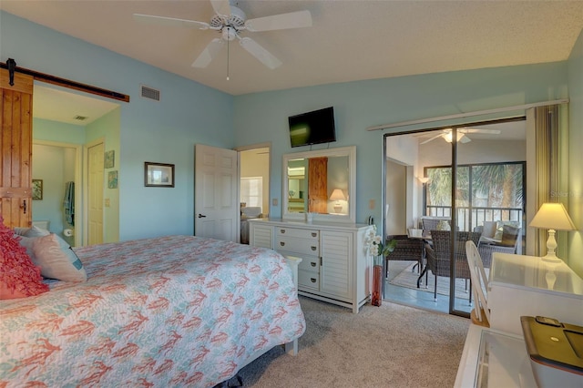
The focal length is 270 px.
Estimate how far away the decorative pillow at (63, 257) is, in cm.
136.9
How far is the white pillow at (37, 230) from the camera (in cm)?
159.6
